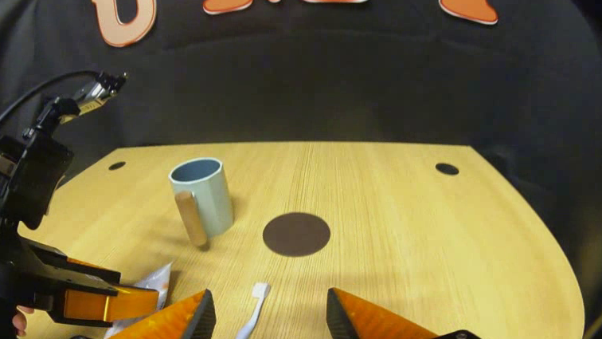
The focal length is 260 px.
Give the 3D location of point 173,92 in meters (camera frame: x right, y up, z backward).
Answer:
(-0.313, 0.236, -0.590)

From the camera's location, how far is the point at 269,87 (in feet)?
1.804

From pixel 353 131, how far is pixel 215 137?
0.348 m

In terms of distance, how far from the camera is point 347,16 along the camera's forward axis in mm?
438

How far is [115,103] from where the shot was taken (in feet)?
2.109

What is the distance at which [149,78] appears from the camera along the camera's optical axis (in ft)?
1.882

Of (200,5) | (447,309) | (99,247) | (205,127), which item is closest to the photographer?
(447,309)

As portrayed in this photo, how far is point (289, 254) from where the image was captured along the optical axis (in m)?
0.318

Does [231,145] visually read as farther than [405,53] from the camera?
Yes

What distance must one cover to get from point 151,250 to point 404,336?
1.175 feet

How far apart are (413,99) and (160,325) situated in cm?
58.1

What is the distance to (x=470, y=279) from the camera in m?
0.252

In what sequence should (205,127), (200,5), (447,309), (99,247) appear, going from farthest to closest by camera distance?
(205,127), (200,5), (99,247), (447,309)

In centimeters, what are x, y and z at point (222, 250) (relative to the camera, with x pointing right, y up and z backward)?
(-10.3, -12.2, -32.4)

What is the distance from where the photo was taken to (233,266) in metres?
0.300

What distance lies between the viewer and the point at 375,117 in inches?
21.86

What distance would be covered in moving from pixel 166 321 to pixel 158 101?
0.682 meters

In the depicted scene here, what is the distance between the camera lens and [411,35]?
0.434 meters

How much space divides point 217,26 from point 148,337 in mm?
606

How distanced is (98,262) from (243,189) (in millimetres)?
292

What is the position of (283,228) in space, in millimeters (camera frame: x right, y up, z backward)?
(-23, -94, -365)

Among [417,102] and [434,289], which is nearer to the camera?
[434,289]

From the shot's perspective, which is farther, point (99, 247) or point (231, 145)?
point (231, 145)
